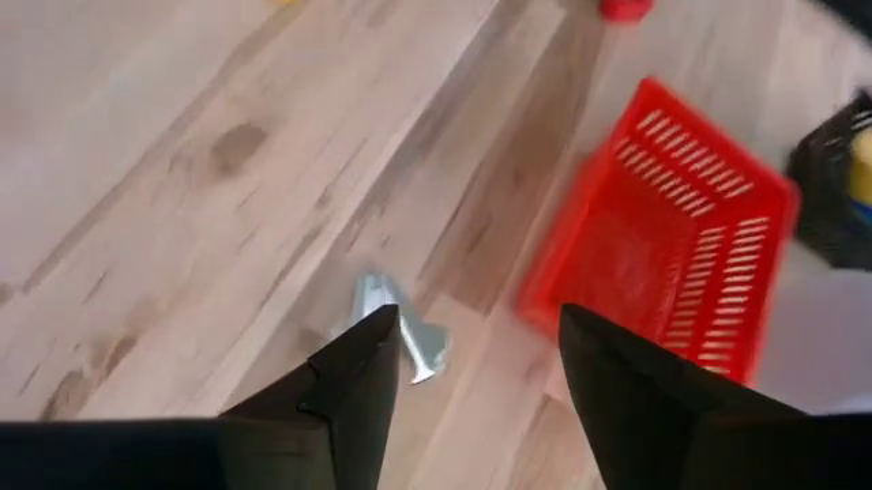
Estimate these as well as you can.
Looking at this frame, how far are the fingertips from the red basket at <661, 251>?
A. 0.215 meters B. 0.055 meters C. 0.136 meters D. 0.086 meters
A.

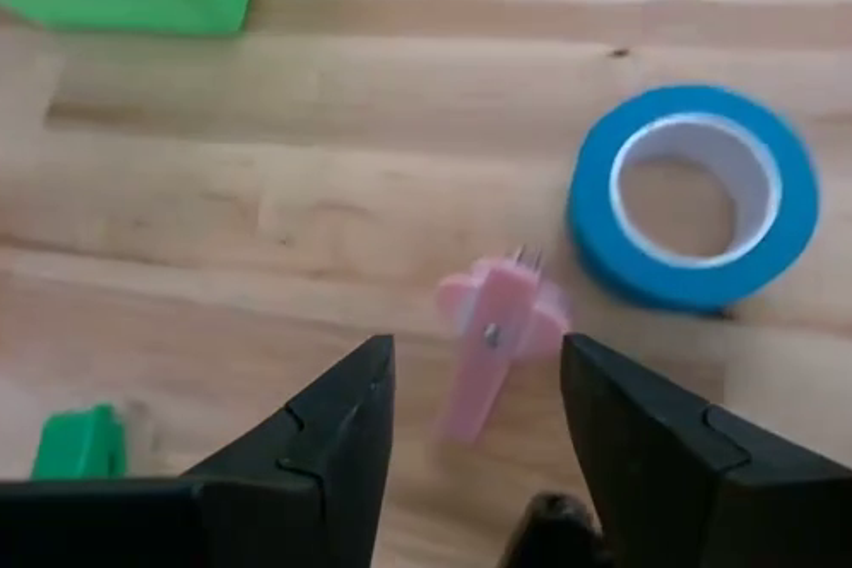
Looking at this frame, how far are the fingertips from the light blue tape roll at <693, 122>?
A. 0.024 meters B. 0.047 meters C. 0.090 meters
C.

